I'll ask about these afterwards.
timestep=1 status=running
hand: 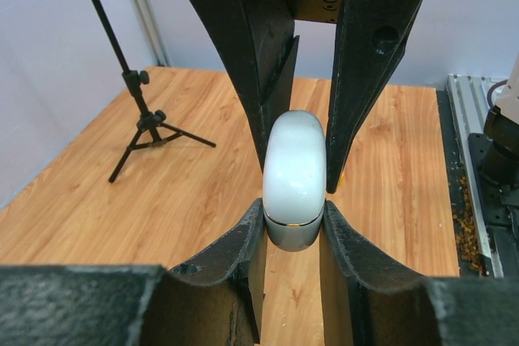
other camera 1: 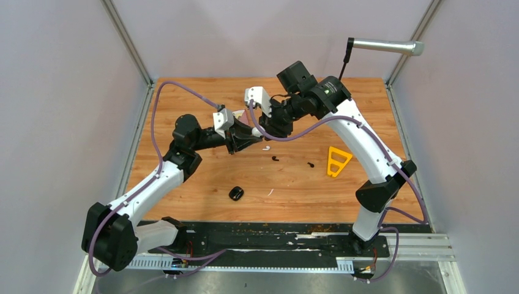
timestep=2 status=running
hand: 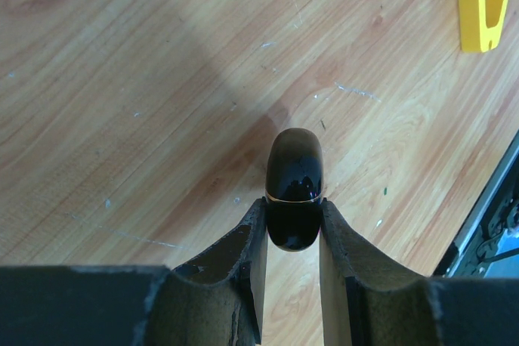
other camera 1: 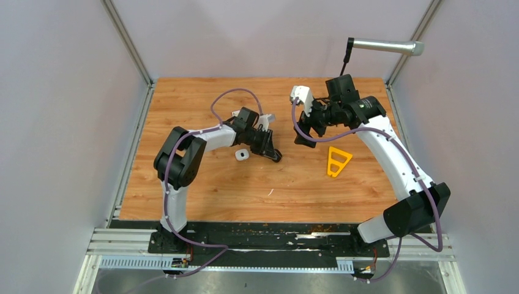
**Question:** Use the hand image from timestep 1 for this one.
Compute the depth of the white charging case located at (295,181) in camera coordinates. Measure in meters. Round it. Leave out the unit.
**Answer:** 0.11

